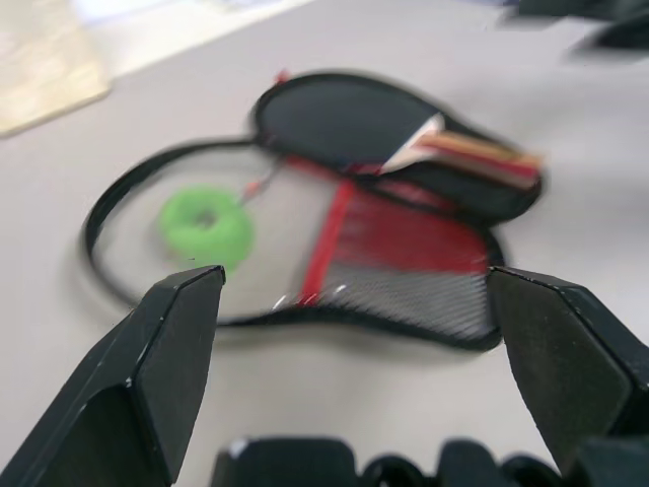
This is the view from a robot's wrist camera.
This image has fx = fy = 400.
From the camera, the paddle at (406, 141) is more distant than the spot at (128, 178) by 51 millimetres.
From the camera, the spot at (470, 178) is more distant than the spot at (532, 316) by 228 millimetres.
From the camera, the spot at (472, 222) is more distant than the spot at (562, 364) by 204 millimetres.
From the camera, the spot at (367, 170) is more distant than the spot at (226, 259) by 58 millimetres.
